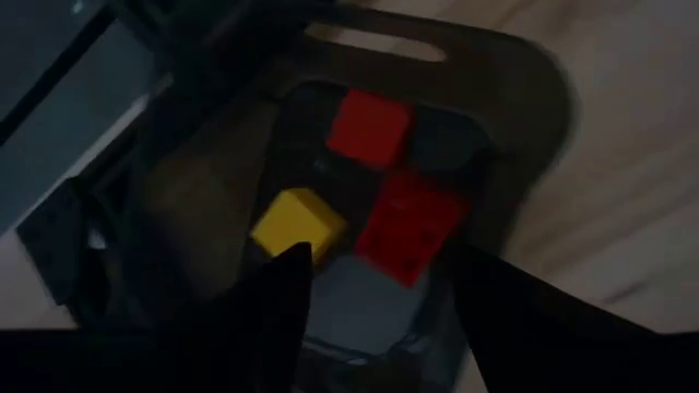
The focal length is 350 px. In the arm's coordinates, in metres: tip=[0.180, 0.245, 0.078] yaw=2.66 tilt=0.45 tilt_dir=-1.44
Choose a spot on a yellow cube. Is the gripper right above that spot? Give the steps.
Yellow cube: at (297, 222)
Spot straight below the gripper: (402, 247)
Offset right in the picture ≈ -0.048 m
Offset up in the picture ≈ 0.010 m
Picture right, in the arm's axes = (cos(yaw), sin(yaw)) = (cos(2.66), sin(2.66)) = (-0.886, 0.463)
Picture up, in the arm's axes = (-sin(yaw), cos(yaw)) = (-0.463, -0.886)
Move = offset right × picture right + offset up × picture up = -0.048 × (-0.886, 0.463) + 0.010 × (-0.463, -0.886) = (0.038, -0.031) m
Target = tip + move = (0.180, 0.245) + (0.038, -0.031) = (0.218, 0.214) m
Length of the move = √(0.038² + (-0.031)²) = 0.049 m
Lined up (within 0.02 m)? 0.049 ≥ 0.02, so no
